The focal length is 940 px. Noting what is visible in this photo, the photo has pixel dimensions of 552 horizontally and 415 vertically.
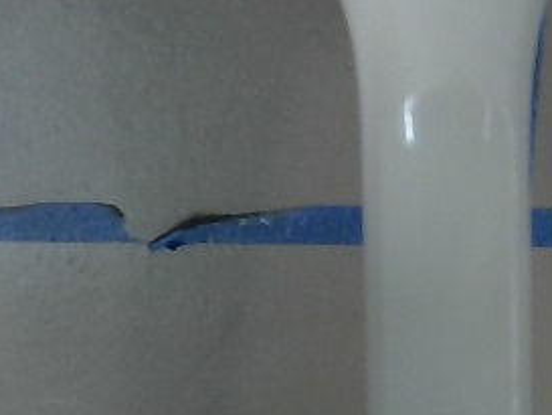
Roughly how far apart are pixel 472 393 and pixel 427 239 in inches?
0.88

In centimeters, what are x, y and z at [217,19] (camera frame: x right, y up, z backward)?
(-1.1, 3.7, -18.8)

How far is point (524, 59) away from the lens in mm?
124

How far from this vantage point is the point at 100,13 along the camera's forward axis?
7.49 inches

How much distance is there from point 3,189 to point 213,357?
61 mm

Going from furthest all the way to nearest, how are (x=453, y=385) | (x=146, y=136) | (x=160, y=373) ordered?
(x=160, y=373)
(x=146, y=136)
(x=453, y=385)

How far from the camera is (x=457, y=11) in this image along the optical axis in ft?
0.393

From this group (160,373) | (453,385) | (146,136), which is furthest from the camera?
(160,373)

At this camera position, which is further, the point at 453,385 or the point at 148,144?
the point at 148,144

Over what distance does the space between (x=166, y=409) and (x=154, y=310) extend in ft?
0.095

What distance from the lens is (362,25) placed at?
0.127 meters

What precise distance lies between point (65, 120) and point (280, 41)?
0.049 m

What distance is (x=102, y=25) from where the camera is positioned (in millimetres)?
191

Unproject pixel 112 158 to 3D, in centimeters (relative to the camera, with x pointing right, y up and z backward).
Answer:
(-3.5, 1.0, -20.5)

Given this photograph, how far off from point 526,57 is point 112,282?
0.408 ft

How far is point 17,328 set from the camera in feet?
0.749

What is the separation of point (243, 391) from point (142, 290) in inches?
1.42

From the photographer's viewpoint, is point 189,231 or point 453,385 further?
point 189,231

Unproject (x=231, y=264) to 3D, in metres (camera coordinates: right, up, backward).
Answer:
(-0.010, -0.013, -0.214)

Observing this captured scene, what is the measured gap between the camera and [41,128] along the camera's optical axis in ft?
0.667

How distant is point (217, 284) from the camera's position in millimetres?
217

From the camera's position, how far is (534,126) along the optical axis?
0.189 m

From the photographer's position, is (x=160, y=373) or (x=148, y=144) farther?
(x=160, y=373)
